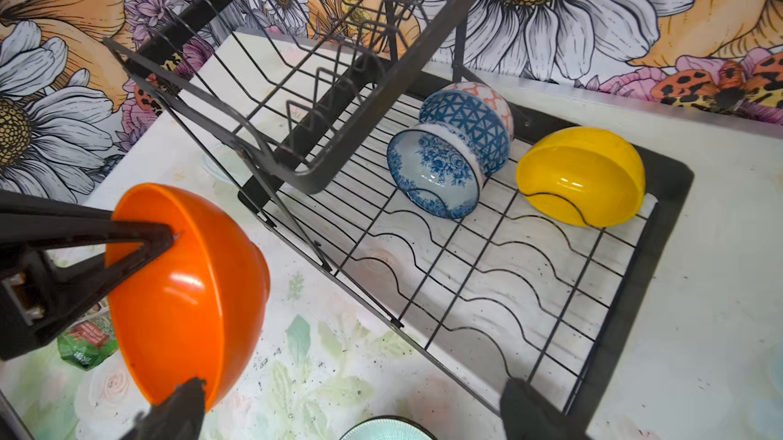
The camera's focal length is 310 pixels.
Between saying the orange bowl seen at x=187, y=310 is on the photo's right and saying it is on the photo's left, which is the mistake, the second or the first? Answer in JSON.
=> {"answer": "the first"}
Once the photo is flipped left to right, which side of the frame holds the orange bowl seen at x=187, y=310, right or left? Answer in JSON.
=> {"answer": "right"}
